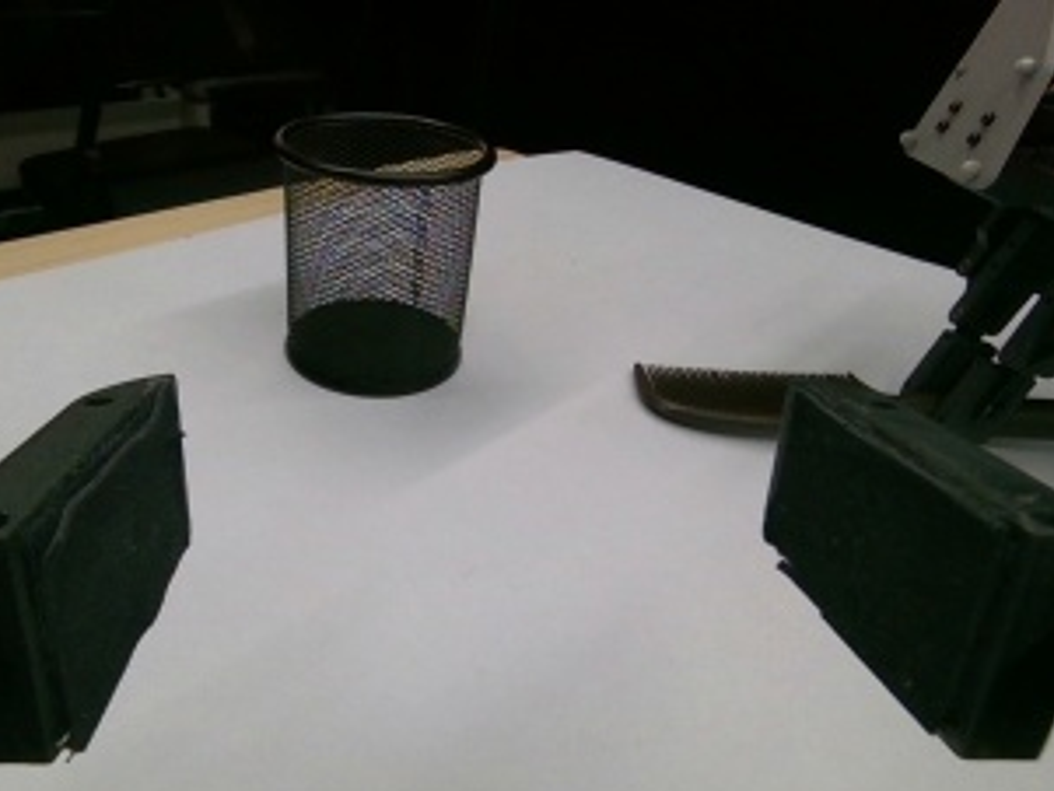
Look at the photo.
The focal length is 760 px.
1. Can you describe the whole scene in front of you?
A black mesh holder stands on a white surface, with a dark comb lying to its right. Your two dark gripper jaws show at the left and right edges, and part of another mechanical device reaches in at the upper right. The background is mostly dark.
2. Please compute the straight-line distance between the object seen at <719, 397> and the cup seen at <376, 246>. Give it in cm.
Close to 16.5 cm.
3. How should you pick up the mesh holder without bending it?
Grip it gently by its sides or sturdy rim, using light force so the thin mesh doesn't get crushed.
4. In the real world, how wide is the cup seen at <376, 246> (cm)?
Just about 7.5 cm.
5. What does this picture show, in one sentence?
It shows a tabletop with a white covering, holding a black wire mesh container and a dark comb, seen from between two gripper jaws.
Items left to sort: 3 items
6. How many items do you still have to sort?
3 items
